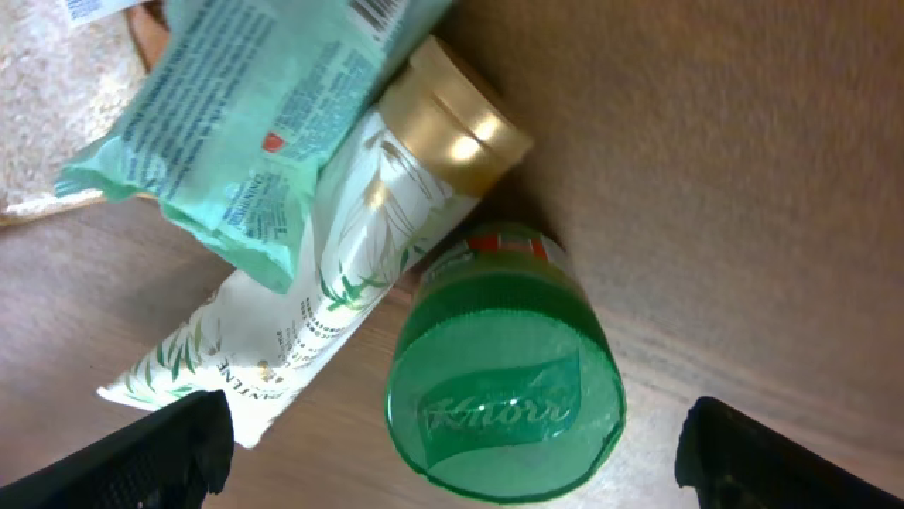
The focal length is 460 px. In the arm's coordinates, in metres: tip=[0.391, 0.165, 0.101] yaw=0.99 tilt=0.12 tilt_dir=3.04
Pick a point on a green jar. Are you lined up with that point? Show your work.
Green jar: at (506, 393)
Where the gripper would land: (453, 353)
Gap right in the picture ≈ 0.014 m
Gap up in the picture ≈ -0.012 m
Picture right, in the arm's axes = (cos(yaw), sin(yaw)) = (cos(0.99), sin(0.99)) = (0.549, 0.836)
Picture up, in the arm's axes = (-sin(yaw), cos(yaw)) = (-0.836, 0.549)
Move = gap right · picture right + gap up · picture up = 0.014 · (0.549, 0.836) + (-0.012) · (-0.836, 0.549) = (0.018, 0.005) m
Goal = tip + move = (0.391, 0.165) + (0.018, 0.005) = (0.409, 0.170) m
Distance to move = √(0.018² + 0.005²) = 0.019 m
Lined up (within 0.02 m)? 0.019 < 0.02, so yes
